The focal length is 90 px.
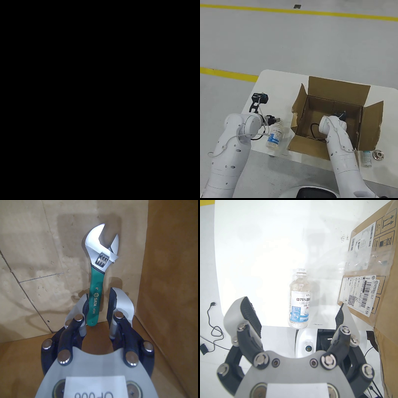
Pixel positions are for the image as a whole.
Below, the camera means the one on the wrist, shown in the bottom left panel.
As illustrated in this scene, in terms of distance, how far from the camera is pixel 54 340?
2.96 inches

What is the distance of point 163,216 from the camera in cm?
7.7

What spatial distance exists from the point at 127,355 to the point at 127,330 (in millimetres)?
21

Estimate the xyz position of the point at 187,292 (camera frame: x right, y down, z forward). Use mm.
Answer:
(79, -5, 75)

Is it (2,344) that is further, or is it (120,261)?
(2,344)

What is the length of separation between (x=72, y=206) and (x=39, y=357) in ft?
0.699

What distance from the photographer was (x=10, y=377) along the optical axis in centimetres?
12.3

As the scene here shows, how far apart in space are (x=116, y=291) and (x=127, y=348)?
68 millimetres

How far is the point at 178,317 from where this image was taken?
9.0 cm

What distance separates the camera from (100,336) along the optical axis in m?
0.163

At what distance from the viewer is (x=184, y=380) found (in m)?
0.094

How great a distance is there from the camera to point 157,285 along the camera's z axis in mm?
110

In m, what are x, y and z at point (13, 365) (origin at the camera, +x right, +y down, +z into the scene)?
(-0.141, 0.109, 0.138)

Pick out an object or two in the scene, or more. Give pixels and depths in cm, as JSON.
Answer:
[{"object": "adjustable wrench", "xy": [97, 278], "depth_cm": 12.0}]

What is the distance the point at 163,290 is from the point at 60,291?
5.39 inches

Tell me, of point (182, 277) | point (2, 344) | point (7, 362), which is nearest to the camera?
point (182, 277)

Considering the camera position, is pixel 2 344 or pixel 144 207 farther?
pixel 2 344

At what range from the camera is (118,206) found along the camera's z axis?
88 millimetres
